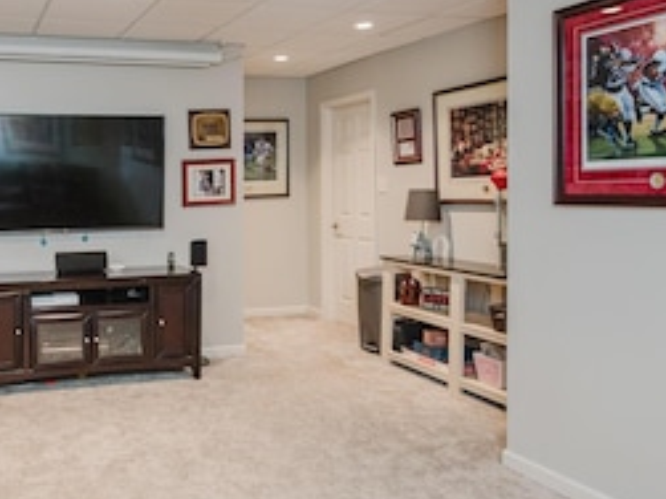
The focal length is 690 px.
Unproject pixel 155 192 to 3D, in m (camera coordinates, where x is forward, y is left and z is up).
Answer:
(4.78, 1.28, 0.41)

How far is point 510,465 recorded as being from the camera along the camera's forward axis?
3.56 meters

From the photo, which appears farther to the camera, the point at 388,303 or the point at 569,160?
the point at 388,303

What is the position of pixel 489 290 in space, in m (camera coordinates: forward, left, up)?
(4.76, -0.89, -0.24)

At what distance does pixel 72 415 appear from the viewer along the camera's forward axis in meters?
3.71

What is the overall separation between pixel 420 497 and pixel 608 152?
5.11 feet

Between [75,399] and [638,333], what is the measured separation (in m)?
2.87

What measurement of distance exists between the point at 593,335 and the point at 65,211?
3131mm

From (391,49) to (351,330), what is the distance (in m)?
2.40

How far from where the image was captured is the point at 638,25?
2843 mm

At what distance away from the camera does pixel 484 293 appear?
16.1 feet

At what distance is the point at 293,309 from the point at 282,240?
26.5 inches

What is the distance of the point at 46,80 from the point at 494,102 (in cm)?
295

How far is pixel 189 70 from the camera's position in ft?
16.2

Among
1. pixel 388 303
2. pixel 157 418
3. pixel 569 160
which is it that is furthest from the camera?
pixel 388 303

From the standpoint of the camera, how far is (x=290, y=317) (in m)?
6.73

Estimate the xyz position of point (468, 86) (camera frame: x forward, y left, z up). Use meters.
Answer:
(4.92, -0.82, 1.10)

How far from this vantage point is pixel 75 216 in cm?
448

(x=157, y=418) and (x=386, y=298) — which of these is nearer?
(x=157, y=418)

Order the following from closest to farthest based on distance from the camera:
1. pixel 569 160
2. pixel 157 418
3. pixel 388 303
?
1. pixel 569 160
2. pixel 157 418
3. pixel 388 303

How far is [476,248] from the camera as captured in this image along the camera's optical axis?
5.03m

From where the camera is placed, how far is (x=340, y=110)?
6463 millimetres
